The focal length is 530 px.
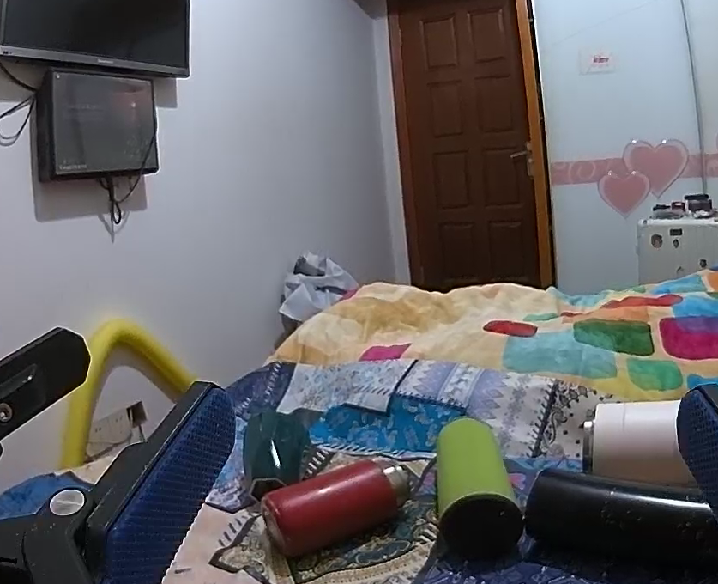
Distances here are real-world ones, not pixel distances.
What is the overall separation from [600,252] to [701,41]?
3.458ft

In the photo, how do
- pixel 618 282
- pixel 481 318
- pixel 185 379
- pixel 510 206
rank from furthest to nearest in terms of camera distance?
pixel 510 206
pixel 618 282
pixel 185 379
pixel 481 318

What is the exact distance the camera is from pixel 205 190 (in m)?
1.820

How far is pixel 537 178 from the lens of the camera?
2.192 metres

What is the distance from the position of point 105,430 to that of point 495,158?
94.77 inches

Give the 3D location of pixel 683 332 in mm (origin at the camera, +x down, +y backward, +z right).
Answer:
(84, -818, 570)

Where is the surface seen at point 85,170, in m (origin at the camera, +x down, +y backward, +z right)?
(-0.302, -1.276, -0.753)

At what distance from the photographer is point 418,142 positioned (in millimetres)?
3061

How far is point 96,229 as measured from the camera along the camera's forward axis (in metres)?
1.402

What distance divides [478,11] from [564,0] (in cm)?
84.9

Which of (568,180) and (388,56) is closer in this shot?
(568,180)

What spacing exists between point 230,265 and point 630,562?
1775 millimetres

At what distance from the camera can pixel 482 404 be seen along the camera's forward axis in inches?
28.99

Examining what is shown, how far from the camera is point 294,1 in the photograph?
2.246 m

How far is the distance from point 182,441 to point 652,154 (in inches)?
91.46

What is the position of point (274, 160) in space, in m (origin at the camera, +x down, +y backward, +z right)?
(-0.546, -2.185, -0.366)

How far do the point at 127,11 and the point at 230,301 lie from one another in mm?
1065

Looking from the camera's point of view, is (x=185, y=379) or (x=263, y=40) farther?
(x=263, y=40)

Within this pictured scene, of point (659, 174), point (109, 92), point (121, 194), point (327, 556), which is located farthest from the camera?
point (659, 174)

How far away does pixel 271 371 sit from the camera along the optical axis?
102.2 centimetres

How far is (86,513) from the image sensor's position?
7.5cm

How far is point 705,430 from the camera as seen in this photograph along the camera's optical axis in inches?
3.43
